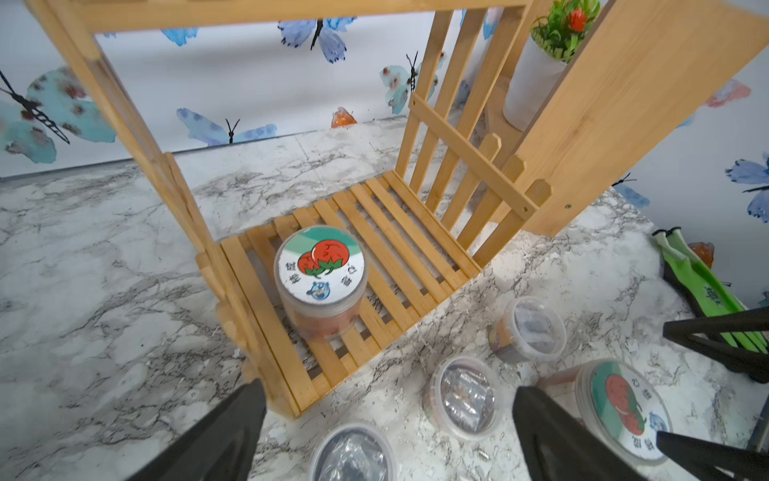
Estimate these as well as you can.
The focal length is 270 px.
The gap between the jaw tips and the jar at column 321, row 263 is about 16 centimetres.
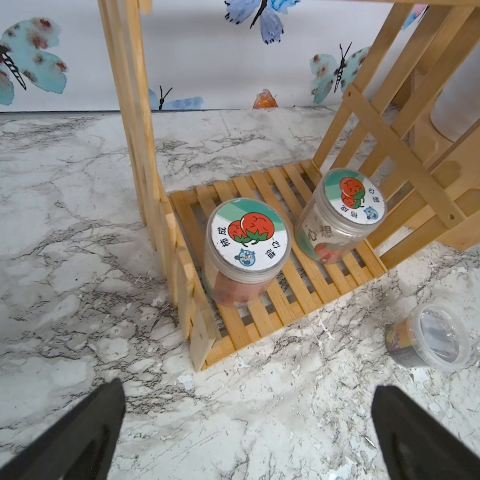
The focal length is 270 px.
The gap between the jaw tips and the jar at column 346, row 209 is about 25 centimetres.
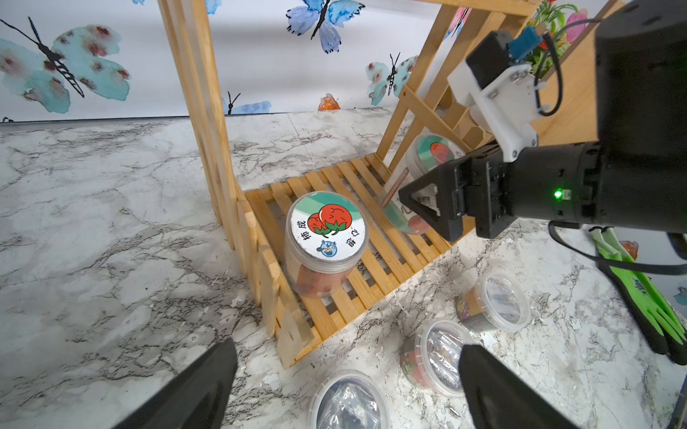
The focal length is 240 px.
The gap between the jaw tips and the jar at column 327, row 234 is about 14 centimetres.
